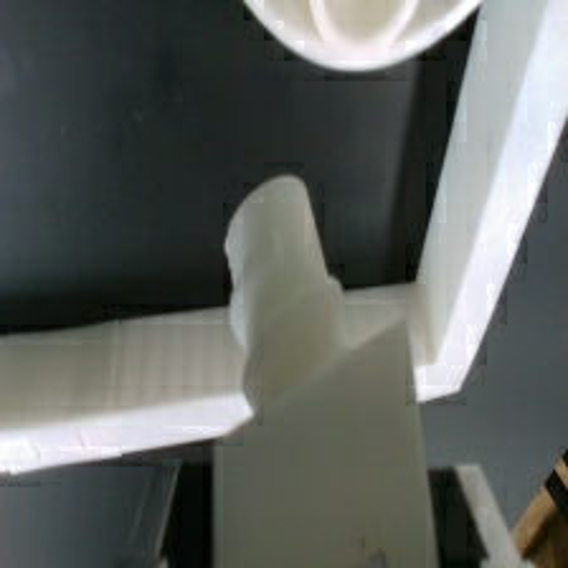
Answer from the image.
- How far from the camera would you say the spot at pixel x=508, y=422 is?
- Approximately 30.2 cm.
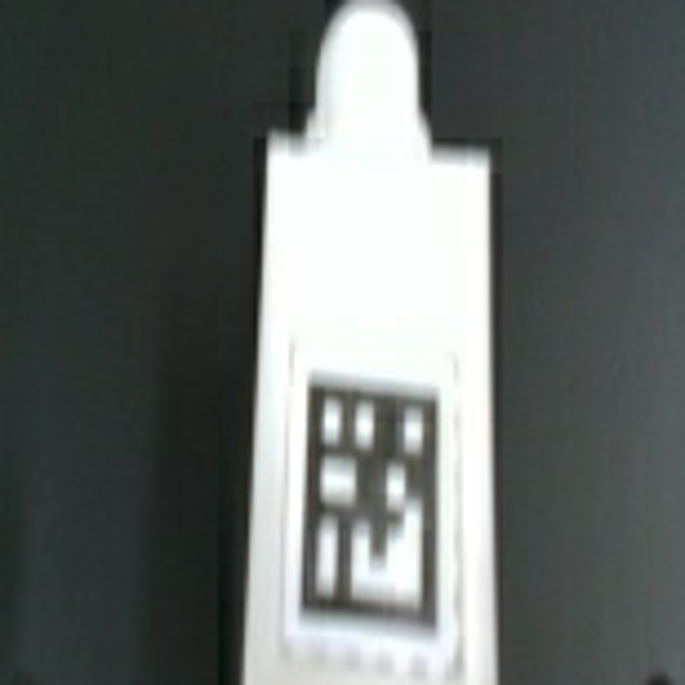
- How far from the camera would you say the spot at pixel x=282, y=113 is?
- Approximately 15.3 cm.
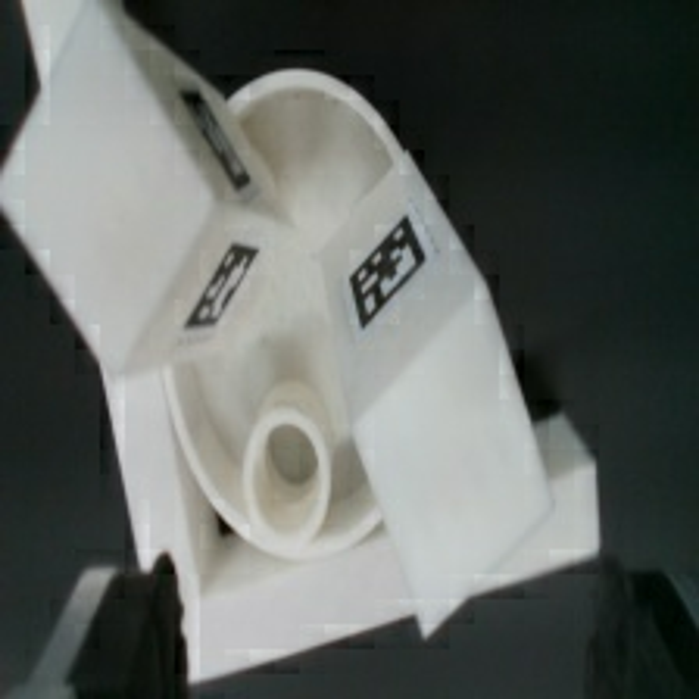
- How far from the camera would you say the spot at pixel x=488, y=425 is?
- Approximately 11.3 cm.
